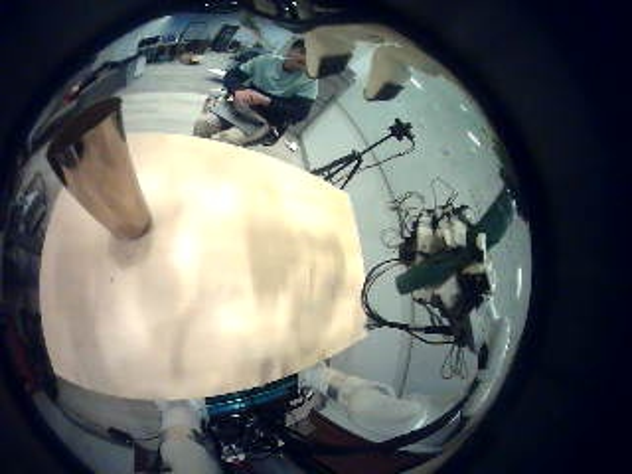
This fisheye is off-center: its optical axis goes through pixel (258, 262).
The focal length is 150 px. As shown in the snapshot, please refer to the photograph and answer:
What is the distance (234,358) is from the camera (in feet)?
1.076

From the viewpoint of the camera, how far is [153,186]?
30.0 cm

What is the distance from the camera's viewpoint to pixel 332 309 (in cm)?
51.4

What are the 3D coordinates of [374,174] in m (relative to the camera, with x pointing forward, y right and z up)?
(0.936, 0.972, 0.757)

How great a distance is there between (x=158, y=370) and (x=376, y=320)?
1.700 feet

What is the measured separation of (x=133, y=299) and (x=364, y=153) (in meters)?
1.250

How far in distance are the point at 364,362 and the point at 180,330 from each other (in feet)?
4.628

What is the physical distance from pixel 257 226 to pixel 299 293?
24.3cm

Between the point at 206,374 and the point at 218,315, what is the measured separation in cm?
15.4

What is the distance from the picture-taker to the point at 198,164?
36.6 cm

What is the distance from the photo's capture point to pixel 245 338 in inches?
13.82

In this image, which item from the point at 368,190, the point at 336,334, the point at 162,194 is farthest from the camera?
the point at 368,190

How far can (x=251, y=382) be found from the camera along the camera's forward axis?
0.334m

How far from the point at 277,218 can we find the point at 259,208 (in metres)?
0.066

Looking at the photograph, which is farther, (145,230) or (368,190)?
(368,190)

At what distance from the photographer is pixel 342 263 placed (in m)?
0.587

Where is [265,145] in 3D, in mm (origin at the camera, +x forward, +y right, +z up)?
(1029, 42, 988)

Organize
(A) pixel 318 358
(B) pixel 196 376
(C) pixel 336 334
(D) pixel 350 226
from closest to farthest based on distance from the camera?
(B) pixel 196 376 < (A) pixel 318 358 < (C) pixel 336 334 < (D) pixel 350 226

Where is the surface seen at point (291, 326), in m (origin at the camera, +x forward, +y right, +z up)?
(0.417, 0.092, -0.192)

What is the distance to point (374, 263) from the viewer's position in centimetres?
99.1

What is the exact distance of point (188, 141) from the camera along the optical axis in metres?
0.360

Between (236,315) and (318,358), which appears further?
(318,358)

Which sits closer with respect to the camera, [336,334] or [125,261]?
[125,261]
